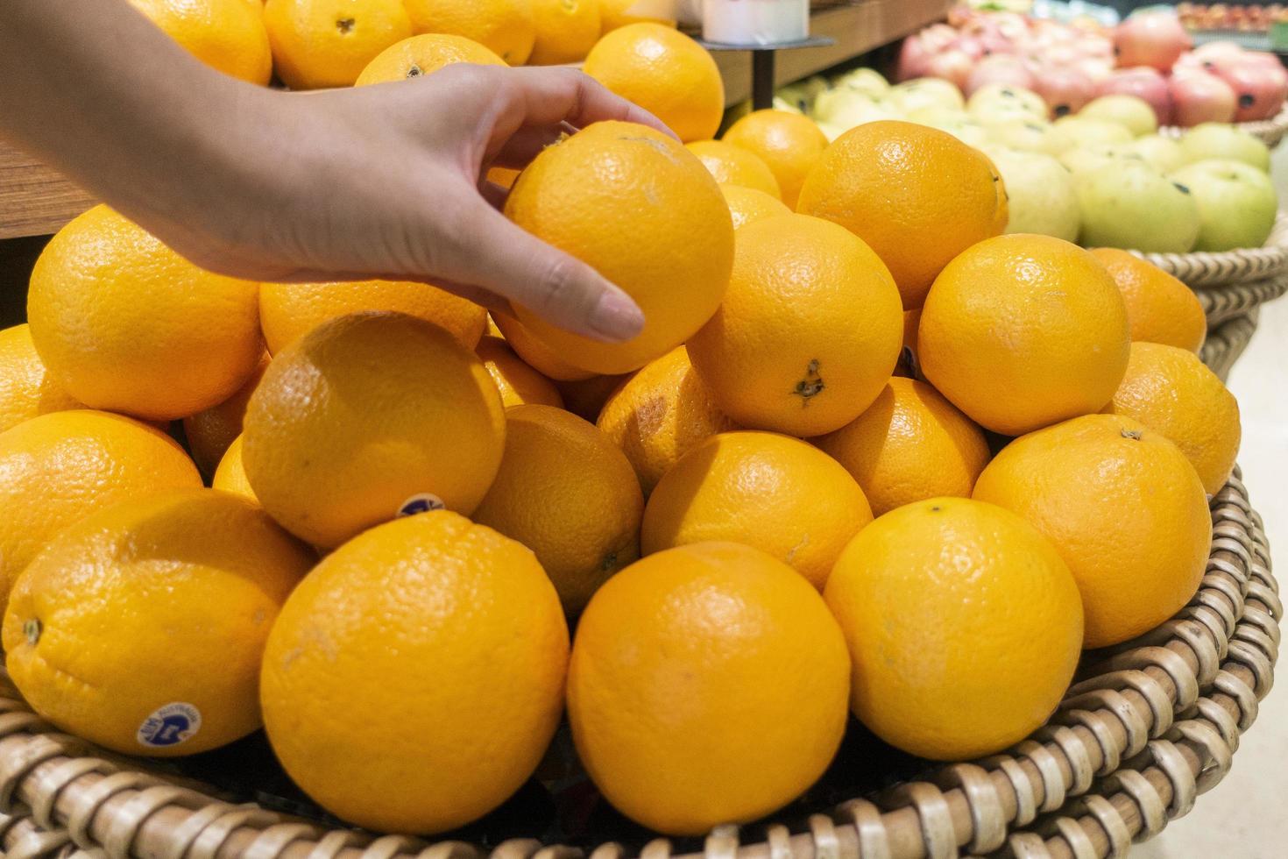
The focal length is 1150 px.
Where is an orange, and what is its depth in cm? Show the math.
Location: (418, 675)
Edge pixels: (328, 809), (507, 538)
Apparent span = sqrt((507 - 328)**2 + (809 - 538)**2) = 325 px
Physical span ~ 7.0 cm
Depth = focal length * physical span / apparent span = 1150 * 7.0 / 325 = 24.8 cm
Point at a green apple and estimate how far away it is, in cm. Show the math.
Location: (1135, 209)
Edge pixels: (1074, 187), (1198, 227)
Apparent span = sqrt((1198 - 1074)**2 + (227 - 187)**2) = 130 px
Physical span ~ 8.0 cm
Depth = focal length * physical span / apparent span = 1150 * 8.0 / 130 = 70.8 cm
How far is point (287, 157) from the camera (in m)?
0.250
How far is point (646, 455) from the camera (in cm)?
35.4
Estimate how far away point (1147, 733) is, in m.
0.284
